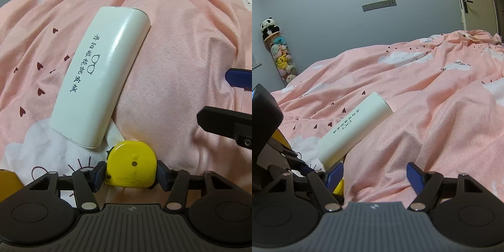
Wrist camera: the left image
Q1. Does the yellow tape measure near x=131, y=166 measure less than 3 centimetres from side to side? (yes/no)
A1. no

